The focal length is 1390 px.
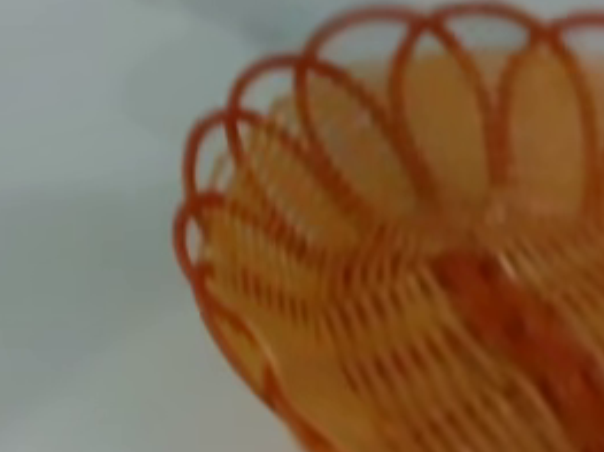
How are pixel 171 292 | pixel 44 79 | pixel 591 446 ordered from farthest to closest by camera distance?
pixel 44 79 → pixel 171 292 → pixel 591 446

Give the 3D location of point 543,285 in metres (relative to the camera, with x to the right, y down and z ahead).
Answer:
(0.058, 0.015, 0.338)

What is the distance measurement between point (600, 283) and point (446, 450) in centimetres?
6.0

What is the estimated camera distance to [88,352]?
36.2cm

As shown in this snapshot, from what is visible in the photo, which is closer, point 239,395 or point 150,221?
point 239,395

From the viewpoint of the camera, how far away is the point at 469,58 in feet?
1.16

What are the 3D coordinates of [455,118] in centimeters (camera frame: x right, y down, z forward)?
(3.9, -2.7, 35.5)

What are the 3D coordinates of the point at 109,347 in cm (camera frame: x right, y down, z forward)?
(-5.1, 3.2, 36.3)

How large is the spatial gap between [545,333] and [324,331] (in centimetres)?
5.2

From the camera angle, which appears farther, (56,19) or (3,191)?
(56,19)

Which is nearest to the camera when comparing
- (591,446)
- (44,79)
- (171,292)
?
(591,446)

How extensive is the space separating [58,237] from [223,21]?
0.11m

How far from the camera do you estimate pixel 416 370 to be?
324mm

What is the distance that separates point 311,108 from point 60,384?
0.312ft

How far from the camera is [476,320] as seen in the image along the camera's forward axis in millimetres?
334

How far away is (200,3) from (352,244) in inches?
6.33

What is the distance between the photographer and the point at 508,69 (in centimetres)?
35.0

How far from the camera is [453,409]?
0.32 metres

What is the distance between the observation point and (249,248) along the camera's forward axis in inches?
13.11

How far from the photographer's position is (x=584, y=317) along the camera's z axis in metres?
0.33

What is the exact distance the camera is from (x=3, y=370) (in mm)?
361

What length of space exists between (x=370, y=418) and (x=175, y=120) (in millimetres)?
152

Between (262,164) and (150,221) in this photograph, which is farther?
(150,221)
